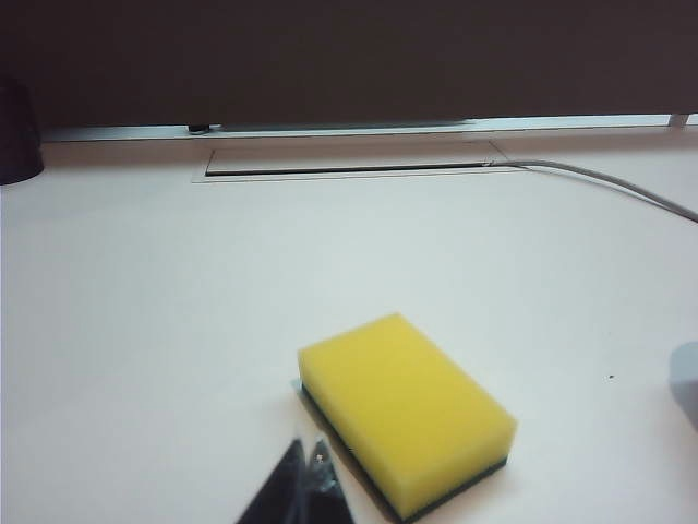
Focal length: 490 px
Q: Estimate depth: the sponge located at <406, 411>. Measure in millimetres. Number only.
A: 249
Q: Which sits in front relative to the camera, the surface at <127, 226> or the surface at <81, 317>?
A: surface at <81, 317>
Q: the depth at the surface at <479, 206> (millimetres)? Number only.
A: 520
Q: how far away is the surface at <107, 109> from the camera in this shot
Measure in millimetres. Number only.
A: 643
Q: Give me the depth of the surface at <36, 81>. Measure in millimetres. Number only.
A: 612
